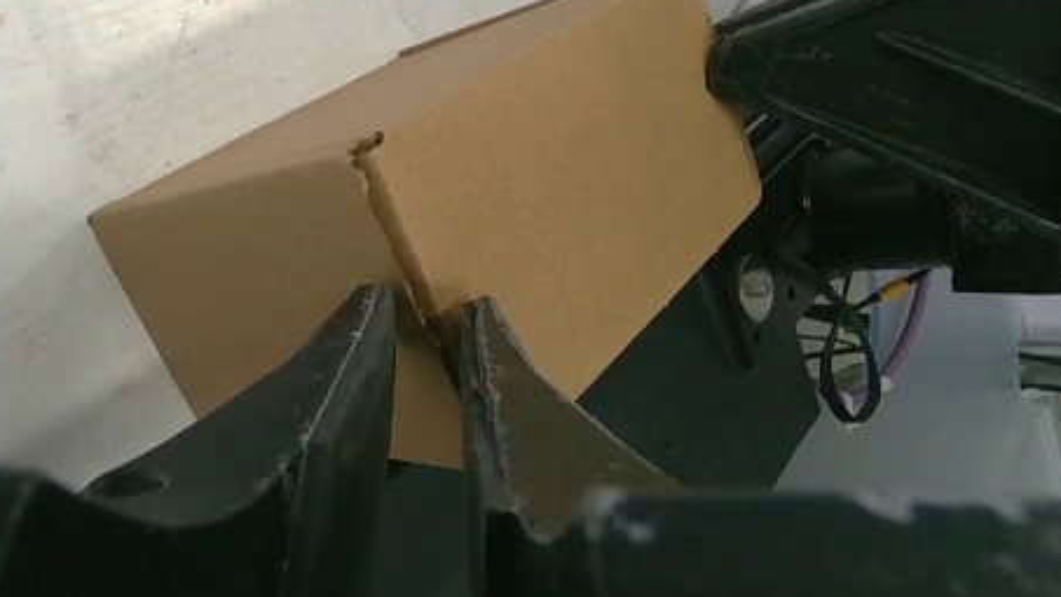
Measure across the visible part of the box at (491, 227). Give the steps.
True size ~ 14.1 cm
Opposite edges: (180, 388), (727, 106)
Apparent size = sqrt((727 - 180)**2 + (388 - 106)**2) = 615 px
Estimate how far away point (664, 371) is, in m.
0.36
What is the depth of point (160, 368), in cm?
21.9
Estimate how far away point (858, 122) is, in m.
0.20
